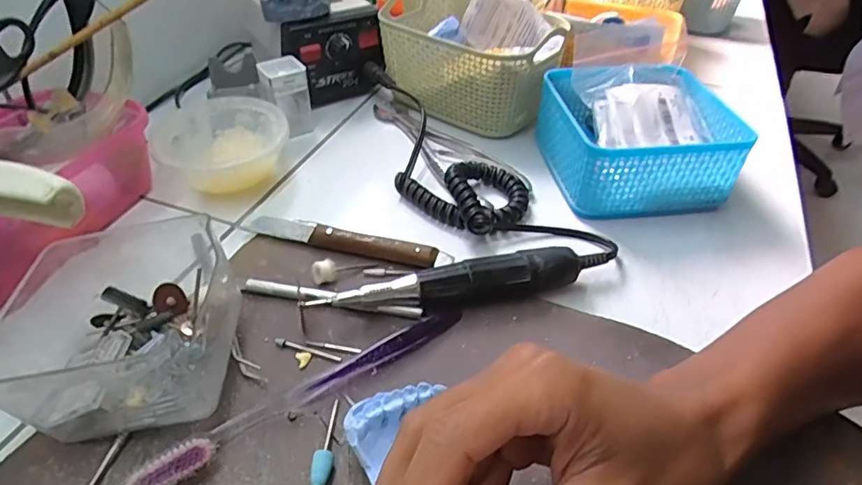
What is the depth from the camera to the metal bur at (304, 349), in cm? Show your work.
Edges: (274, 340), (341, 361)
Physical span across the line of sight ≈ 4.1 cm
Span in pixels = √((341 − 274)² + (361 − 340)²) = 70 px
Focal length ≈ 540 px
Distance from the camera = focal length × physical span / span in pixels = 540 × 4.1 / 70 = 31.6 cm
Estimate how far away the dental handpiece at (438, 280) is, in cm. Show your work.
Edges: (307, 306), (611, 257)
Physical span across the line of sight ≈ 19.5 cm
Span in pixels = √((611 − 307)² + (306 − 257)²) = 308 px
Distance from the camera = focal length × physical span / span in pixels = 540 × 19.5 / 308 = 34.2 cm
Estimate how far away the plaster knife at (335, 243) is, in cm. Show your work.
Edges: (249, 222), (450, 262)
Physical span across the line of sight ≈ 14.4 cm
Span in pixels = √((450 − 249)² + (262 − 222)²) = 205 px
Distance from the camera = focal length × physical span / span in pixels = 540 × 14.4 / 205 = 37.9 cm
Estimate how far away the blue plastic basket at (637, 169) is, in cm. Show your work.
Edges: (534, 137), (757, 137)
Physical span across the line of sight ≈ 18.1 cm
Span in pixels = 757 − 534 = 223 px
Distance from the camera = focal length × physical span / span in pixels = 540 × 18.1 / 223 = 43.8 cm
